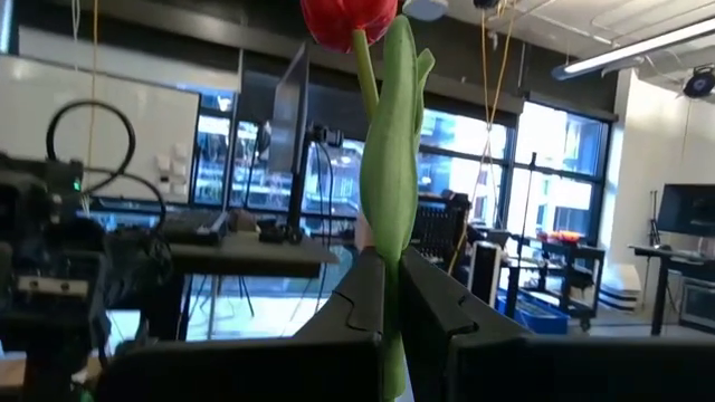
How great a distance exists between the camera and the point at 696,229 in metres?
2.34

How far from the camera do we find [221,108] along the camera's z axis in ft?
10.18

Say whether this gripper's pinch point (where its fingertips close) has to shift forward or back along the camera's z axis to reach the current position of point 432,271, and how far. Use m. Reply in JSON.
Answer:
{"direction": "back", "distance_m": 0.022}

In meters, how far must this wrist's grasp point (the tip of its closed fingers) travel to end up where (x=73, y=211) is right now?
0.42

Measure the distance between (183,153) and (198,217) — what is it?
2.09 meters

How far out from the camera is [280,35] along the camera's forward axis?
10.631 ft

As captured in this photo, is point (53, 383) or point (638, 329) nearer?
point (53, 383)

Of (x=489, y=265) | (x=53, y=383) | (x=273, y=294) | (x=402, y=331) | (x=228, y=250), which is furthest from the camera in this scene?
(x=273, y=294)

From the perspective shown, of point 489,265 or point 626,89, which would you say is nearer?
point 489,265

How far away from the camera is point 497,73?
3985 millimetres

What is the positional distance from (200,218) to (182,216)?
0.172 feet

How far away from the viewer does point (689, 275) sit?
2.38 meters

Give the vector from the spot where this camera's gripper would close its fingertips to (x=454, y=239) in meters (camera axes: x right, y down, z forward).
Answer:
(0.554, 0.225, 2.175)

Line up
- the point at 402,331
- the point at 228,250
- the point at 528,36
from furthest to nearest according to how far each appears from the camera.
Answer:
the point at 528,36 > the point at 228,250 > the point at 402,331

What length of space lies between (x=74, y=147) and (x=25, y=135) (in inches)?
11.19

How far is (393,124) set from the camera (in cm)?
10.5

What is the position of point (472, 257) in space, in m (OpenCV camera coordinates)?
(0.665, 0.349, 2.242)

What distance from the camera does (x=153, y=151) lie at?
270.4 cm

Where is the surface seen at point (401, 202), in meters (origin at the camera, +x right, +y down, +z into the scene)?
(0.010, 0.001, 0.102)

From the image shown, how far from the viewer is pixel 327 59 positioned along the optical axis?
3394mm

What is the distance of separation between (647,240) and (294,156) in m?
4.81

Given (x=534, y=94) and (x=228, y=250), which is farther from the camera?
(x=534, y=94)

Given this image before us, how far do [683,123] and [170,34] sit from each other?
552.9cm

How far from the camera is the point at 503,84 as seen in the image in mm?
4003

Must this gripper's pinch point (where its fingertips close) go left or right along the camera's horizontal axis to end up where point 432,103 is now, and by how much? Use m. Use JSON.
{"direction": "right", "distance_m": 0.711}

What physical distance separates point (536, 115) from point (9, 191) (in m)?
4.57

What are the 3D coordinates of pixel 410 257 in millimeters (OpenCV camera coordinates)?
(12, 15, 96)
